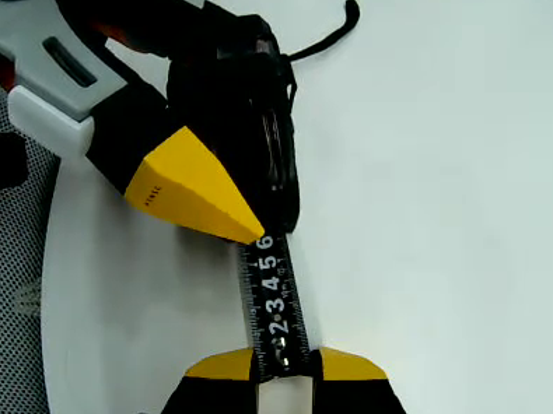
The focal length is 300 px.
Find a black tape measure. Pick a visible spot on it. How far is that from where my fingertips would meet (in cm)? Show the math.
Where the fingertips would meet: at (294, 337), depth ≈ 12.5 cm
Black tape measure: at (275, 320), depth ≈ 11.1 cm
Forward = object depth − fingertip depth = 11.1 − 12.5 = -1.4 cm
Right of the fingertips ≈ -0.8 cm
Down from the fingertips ≈ -1.5 cm
Straight-line distance = √(forward² + right² + down²) = √((-1.4)² + (-0.8)² + (-1.5)²) = 2.2 cm
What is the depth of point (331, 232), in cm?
15.1
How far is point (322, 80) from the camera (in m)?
0.196
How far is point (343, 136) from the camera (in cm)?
17.4
